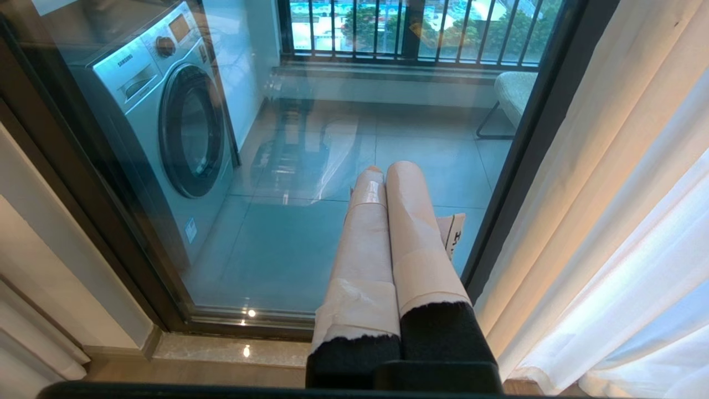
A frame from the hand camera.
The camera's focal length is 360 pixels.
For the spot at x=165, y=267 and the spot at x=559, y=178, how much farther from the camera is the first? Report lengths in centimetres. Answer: roughly 53.2 centimetres
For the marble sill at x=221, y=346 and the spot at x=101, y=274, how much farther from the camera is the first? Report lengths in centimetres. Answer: roughly 23.5 centimetres
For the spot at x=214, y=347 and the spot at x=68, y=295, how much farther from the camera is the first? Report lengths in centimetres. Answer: roughly 28.2 centimetres
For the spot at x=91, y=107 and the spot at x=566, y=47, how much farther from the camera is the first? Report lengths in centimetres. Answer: roughly 10.4 centimetres
